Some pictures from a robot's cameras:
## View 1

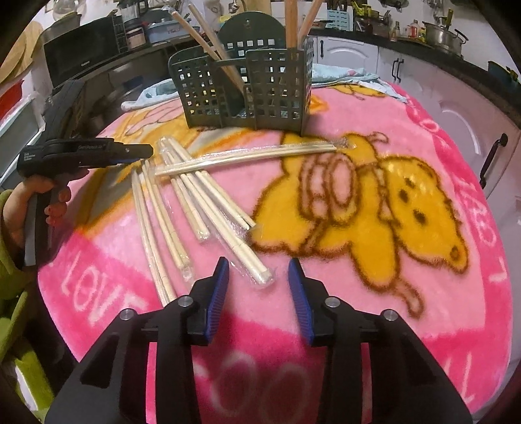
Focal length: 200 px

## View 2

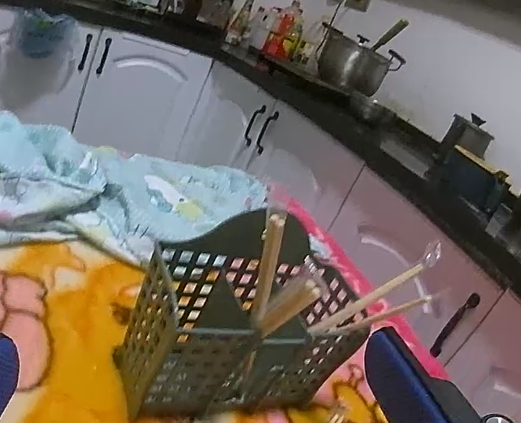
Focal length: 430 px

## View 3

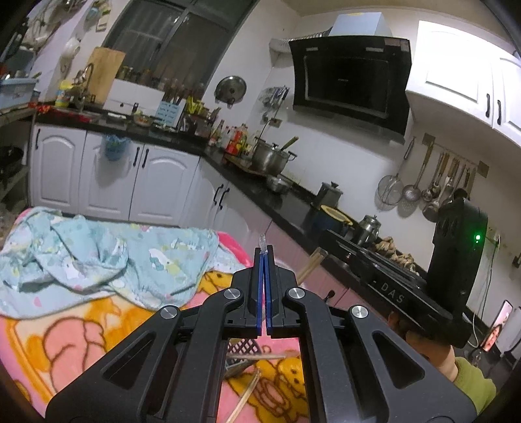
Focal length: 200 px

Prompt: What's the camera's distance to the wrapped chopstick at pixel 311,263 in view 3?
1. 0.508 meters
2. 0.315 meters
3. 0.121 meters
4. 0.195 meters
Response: 4

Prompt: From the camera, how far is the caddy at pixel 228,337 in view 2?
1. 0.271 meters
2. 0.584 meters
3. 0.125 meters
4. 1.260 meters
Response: 1

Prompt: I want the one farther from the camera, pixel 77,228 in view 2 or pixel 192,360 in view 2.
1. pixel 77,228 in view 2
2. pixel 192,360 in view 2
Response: 1

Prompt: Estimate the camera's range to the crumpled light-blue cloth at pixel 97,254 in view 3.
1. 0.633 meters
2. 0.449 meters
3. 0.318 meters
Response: 3

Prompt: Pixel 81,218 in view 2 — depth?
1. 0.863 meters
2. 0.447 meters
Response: 2

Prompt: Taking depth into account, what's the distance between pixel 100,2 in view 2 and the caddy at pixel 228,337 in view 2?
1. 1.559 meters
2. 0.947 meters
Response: 1

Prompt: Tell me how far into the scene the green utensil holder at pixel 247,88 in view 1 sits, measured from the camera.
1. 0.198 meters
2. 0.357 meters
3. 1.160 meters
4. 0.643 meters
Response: 1

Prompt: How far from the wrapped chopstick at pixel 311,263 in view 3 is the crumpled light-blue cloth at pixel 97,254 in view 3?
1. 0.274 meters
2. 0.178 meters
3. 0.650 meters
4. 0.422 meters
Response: 4

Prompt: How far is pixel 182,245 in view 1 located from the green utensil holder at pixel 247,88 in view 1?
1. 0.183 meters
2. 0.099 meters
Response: 1

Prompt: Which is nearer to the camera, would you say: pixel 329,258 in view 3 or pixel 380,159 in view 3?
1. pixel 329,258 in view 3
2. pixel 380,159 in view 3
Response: 1

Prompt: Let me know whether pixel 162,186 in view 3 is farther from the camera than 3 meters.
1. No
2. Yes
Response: 1

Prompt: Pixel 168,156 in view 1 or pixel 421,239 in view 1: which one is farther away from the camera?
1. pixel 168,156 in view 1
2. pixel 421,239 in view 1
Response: 1

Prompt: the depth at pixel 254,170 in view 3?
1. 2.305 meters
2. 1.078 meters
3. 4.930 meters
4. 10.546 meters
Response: 2

